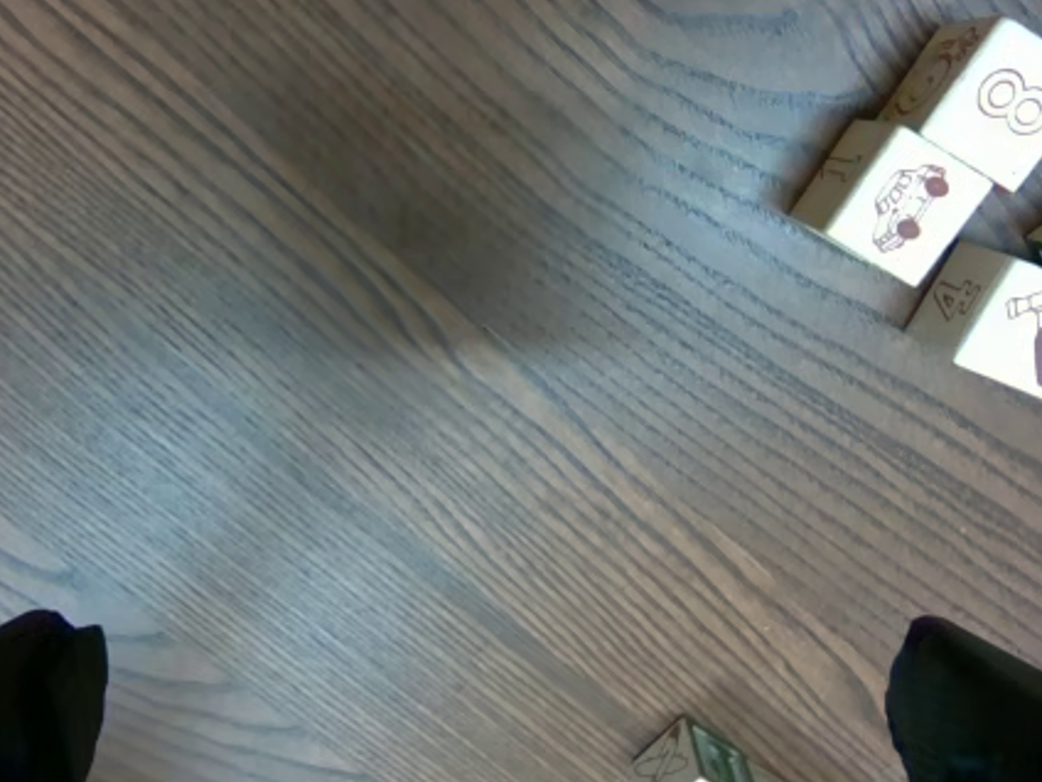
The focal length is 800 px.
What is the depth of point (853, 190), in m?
0.199
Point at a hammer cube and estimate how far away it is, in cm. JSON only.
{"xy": [1011, 315], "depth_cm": 20.7}
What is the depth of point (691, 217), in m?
0.231
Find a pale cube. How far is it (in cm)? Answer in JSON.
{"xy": [994, 92], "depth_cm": 18.8}
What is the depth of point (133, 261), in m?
0.241
